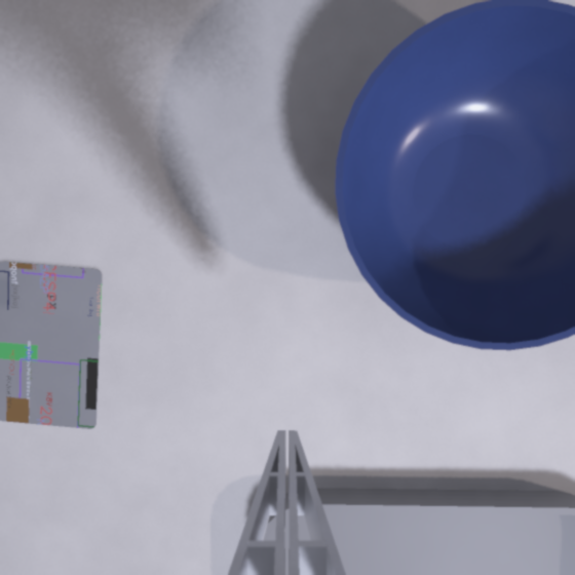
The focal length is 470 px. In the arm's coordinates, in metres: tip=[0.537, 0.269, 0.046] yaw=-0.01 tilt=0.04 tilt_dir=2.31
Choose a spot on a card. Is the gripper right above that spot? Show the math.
Card: pixel (49, 344)
Going straight down, the gripper lands at: (291, 379)
Offset right in the picture ≈ -0.127 m
Offset up in the picture ≈ 0.018 m
Picture right, in the arm's axes = (cos(yaw), sin(yaw)) = (cos(-0.01), sin(-0.01)) = (1.000, -0.010)
Picture up, in the arm's axes = (-sin(yaw), cos(yaw)) = (0.010, 1.000)
Move = offset right * picture right + offset up * picture up = -0.127 * (1.000, -0.010) + 0.018 * (0.010, 1.000) = (-0.127, 0.019) m
New position = tip + move = (0.537, 0.269) + (-0.127, 0.019) = (0.410, 0.288) m
Length of the move = sqrt((-0.127)^2 + 0.019^2) = 0.128 m
Lined up (within 0.02 m)? 0.128 >= 0.02, so no
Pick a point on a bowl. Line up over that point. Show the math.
Bowl: pixel (469, 176)
Going straight down, the gripper lands at: (291, 379)
Offset right in the picture ≈ 0.087 m
Offset up in the picture ≈ 0.104 m
Picture right, in the arm's axes = (cos(yaw), sin(yaw)) = (cos(-0.01), sin(-0.01)) = (1.000, -0.010)
Picture up, in the arm's axes = (-sin(yaw), cos(yaw)) = (0.010, 1.000)
Move = offset right * picture right + offset up * picture up = 0.087 * (1.000, -0.010) + 0.104 * (0.010, 1.000) = (0.088, 0.103) m
New position = tip + move = (0.537, 0.269) + (0.088, 0.103) = (0.625, 0.372) m
Length of the move = sqrt(0.088^2 + 0.103^2) = 0.135 m
Lined up before moving (within 0.02 m)? 0.135 >= 0.02, so no
